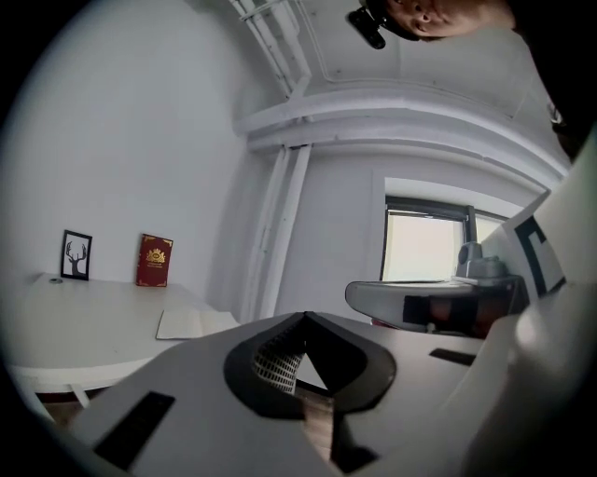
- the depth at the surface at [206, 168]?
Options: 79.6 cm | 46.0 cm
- 79.6 cm
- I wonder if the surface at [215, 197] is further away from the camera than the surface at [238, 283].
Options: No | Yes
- No
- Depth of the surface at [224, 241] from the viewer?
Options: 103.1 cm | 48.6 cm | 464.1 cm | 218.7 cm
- 103.1 cm
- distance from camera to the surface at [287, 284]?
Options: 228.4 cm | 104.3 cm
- 104.3 cm
